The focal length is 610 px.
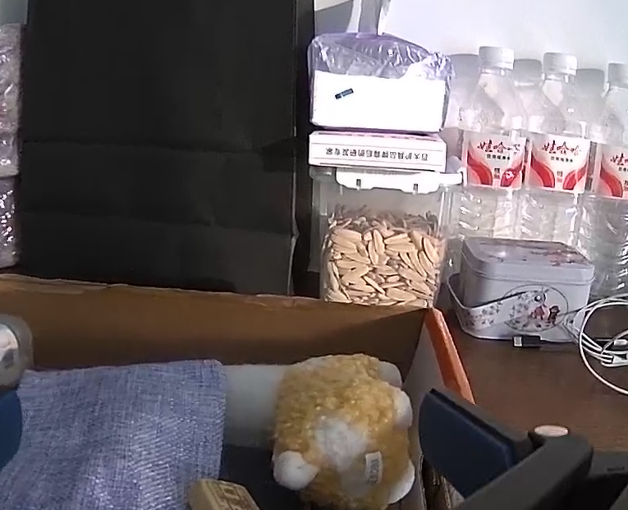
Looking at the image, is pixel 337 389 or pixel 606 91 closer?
pixel 337 389

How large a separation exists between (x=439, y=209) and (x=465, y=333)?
0.326 ft

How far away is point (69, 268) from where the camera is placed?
20.85 inches

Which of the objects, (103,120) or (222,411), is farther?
(103,120)

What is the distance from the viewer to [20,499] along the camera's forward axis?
0.17 m

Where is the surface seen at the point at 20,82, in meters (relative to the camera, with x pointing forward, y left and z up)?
(0.503, 0.269, 0.162)

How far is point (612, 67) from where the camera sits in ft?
1.64

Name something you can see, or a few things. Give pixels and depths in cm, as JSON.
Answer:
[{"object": "seed jar", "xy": [382, 243], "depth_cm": 47.5}, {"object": "blue-grey cloth", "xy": [115, 444], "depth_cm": 20.8}, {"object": "open cardboard box", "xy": [139, 313], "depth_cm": 33.6}, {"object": "tin", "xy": [525, 284], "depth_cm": 45.5}, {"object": "yellow plush toy", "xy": [341, 432], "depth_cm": 22.0}]

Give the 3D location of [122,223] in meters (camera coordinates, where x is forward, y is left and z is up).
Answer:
(0.510, 0.165, 0.027)

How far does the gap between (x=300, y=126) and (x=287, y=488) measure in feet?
1.03

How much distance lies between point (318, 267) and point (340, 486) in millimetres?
299

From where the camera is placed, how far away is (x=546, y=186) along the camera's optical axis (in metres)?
0.51

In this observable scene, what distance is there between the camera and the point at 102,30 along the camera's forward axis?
47.4 centimetres

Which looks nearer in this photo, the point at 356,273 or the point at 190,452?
the point at 190,452

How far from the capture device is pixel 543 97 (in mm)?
522

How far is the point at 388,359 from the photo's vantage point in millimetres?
333

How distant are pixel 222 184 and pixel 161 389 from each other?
260 millimetres

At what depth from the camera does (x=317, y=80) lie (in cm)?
43.0
